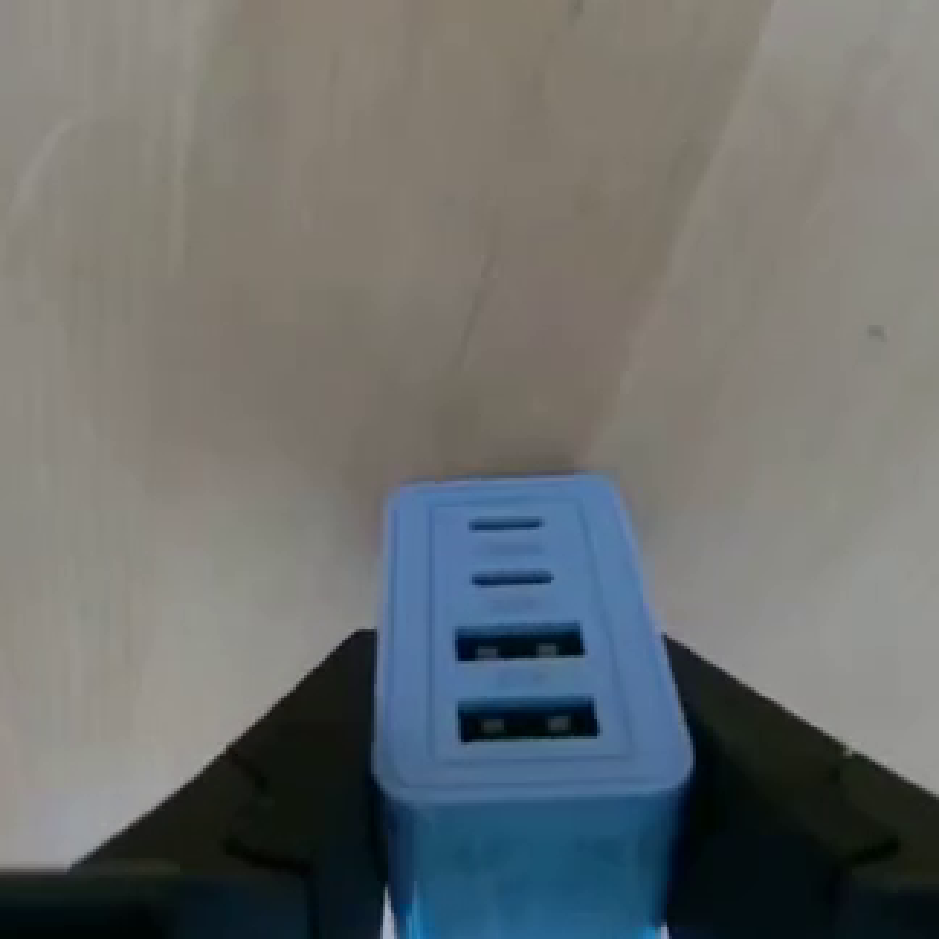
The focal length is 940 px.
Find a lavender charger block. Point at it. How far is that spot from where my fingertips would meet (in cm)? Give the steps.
Where the fingertips would meet: pixel (522, 676), depth ≈ 10.9 cm
Lavender charger block: pixel (528, 697), depth ≈ 8.1 cm
Forward = object depth - fingertip depth = 8.1 - 10.9 = -2.8 cm
Right of the fingertips ≈ -0.2 cm
Down from the fingertips ≈ -0.3 cm
Total distance = √(forward² + right² + down²) = √((-2.8)² + (-0.2)² + (-0.3)²) = 2.8 cm
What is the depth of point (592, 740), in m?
0.077
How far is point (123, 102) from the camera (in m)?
0.084
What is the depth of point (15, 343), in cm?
9.7
